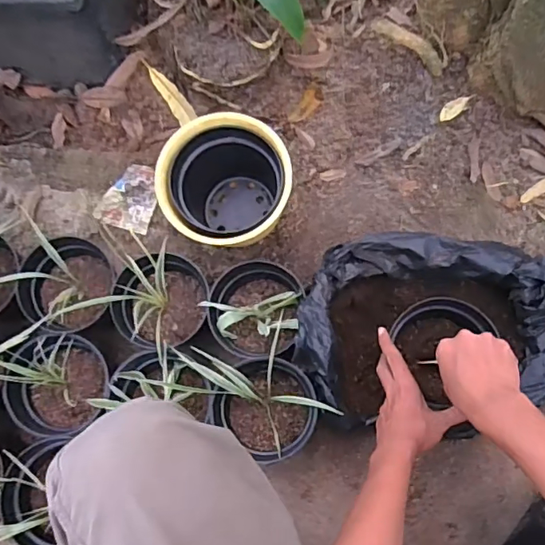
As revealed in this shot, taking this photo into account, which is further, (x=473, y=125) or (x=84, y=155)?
(x=84, y=155)

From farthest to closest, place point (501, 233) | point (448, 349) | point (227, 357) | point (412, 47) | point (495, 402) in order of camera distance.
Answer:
point (412, 47)
point (501, 233)
point (227, 357)
point (448, 349)
point (495, 402)

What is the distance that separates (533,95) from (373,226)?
29.1cm

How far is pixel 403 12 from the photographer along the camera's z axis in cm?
85.6

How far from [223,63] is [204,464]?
62.6cm

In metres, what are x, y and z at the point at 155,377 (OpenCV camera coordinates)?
(-0.160, 0.153, 0.721)

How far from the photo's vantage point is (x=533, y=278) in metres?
0.64

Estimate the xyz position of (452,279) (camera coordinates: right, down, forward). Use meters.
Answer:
(0.267, 0.013, 0.716)

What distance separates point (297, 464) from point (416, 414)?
0.748 feet

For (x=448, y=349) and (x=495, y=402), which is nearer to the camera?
(x=495, y=402)

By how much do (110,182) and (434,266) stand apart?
20.86 inches

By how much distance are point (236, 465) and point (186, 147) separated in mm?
466

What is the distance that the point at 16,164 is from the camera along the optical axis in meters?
0.90

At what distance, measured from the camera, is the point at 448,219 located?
0.77 meters

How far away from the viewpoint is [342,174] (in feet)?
2.68

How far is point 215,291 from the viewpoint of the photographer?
2.258ft

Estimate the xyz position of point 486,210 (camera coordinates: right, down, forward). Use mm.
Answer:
(332, -92, 760)

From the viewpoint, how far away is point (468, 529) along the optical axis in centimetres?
64.2

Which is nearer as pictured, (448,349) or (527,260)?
(448,349)

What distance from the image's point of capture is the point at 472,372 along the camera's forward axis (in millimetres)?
474

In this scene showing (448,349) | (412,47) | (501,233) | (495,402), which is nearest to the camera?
(495,402)

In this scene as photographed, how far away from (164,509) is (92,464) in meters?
0.06

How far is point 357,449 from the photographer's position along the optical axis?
0.68m
